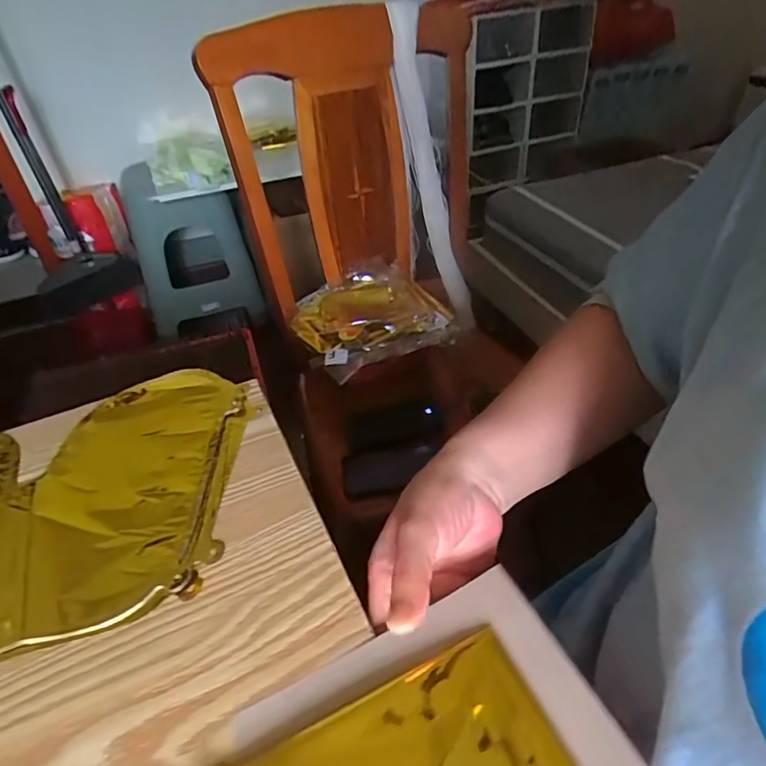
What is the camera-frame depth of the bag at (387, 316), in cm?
94.7
